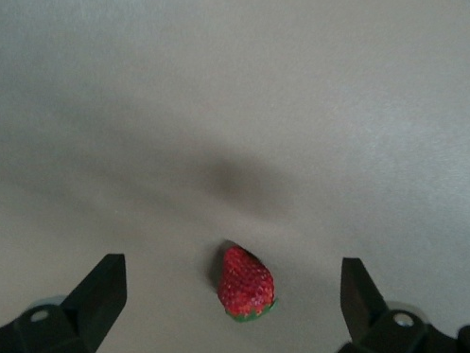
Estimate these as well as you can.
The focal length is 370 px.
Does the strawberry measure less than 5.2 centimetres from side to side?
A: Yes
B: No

A

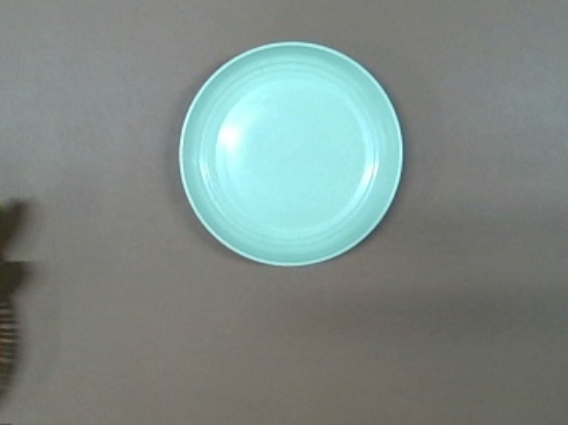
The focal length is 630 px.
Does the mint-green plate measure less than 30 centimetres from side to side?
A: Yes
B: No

A

